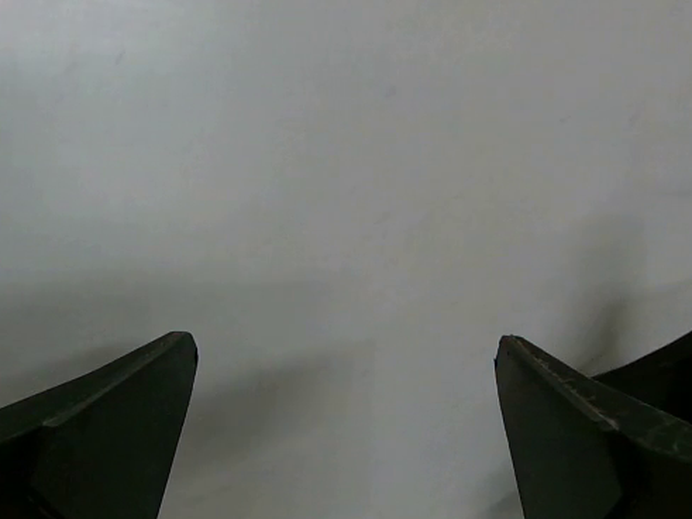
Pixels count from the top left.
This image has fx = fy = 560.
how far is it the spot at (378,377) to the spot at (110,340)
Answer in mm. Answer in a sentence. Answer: The 3D distance between the spot at (378,377) and the spot at (110,340) comes to 115 mm.
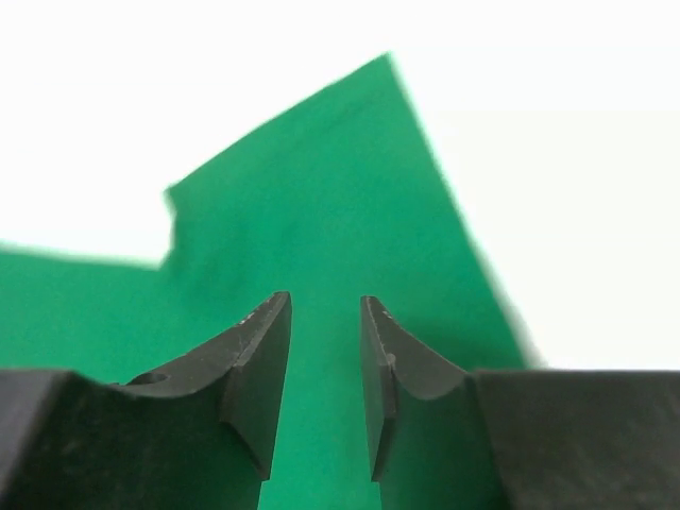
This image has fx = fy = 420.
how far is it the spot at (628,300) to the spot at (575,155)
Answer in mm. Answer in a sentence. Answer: The 3D distance between the spot at (628,300) and the spot at (575,155) comes to 69 mm.
